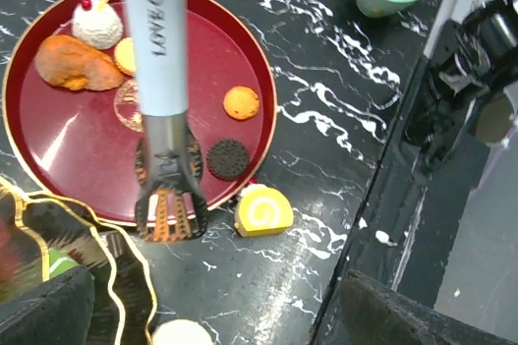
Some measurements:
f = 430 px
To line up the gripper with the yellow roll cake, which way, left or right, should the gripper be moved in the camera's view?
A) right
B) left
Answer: A) right
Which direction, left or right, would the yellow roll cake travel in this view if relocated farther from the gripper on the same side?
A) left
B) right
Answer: B) right
